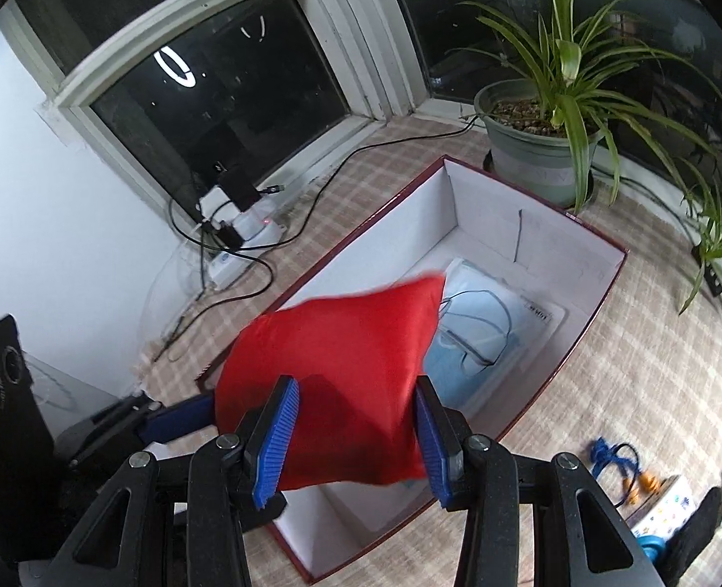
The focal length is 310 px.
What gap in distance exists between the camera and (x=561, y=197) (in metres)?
0.283

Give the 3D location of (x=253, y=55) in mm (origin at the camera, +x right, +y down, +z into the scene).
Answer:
(-164, -377, 355)

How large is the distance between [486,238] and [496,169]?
0.328 ft

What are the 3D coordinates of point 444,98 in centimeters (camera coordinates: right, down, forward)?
(15.7, -36.5, 47.5)

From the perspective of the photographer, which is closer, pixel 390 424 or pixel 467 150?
pixel 390 424

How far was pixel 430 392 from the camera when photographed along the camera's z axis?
0.106 metres

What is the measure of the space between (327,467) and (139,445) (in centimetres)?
10.4

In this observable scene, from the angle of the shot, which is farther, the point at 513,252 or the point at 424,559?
the point at 513,252

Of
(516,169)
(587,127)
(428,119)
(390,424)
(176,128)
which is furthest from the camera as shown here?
(428,119)

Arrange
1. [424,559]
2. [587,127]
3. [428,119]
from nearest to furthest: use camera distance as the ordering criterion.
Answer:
[424,559] → [587,127] → [428,119]

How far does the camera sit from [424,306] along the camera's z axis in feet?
0.422

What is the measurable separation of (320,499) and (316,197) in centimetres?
40.7

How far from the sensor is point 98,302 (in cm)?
32.4

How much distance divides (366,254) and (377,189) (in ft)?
0.636

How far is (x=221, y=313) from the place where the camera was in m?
0.405

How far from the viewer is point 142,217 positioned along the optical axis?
0.328m

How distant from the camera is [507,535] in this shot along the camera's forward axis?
4.3 centimetres

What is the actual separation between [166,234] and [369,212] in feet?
0.952

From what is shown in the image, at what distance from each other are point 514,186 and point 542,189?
0.095 meters

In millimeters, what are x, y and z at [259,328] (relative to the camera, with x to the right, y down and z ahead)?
(-48, 16, 141)

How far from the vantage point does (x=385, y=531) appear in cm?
19.2

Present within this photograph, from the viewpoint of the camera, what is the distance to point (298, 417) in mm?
112

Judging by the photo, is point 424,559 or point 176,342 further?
point 176,342
